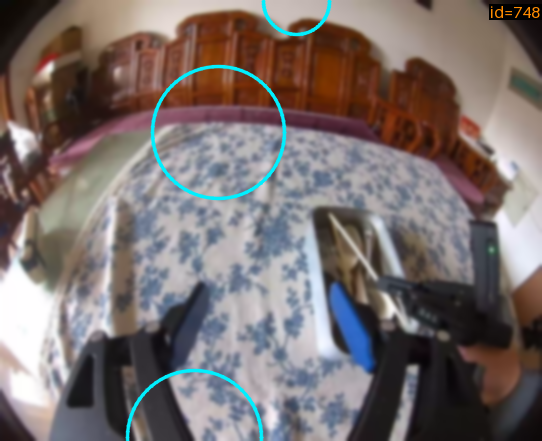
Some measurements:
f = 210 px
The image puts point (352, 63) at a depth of 898 millimeters.
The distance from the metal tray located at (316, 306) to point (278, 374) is 95 millimeters.
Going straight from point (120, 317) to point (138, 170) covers 354 millimeters.
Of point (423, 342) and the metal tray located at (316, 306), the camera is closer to point (423, 342).
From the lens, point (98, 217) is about 311 millimeters away.
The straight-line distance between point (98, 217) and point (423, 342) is 489 millimeters.
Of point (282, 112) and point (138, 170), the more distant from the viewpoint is point (282, 112).
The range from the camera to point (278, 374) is 196 millimeters.
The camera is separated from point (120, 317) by 205 millimeters.
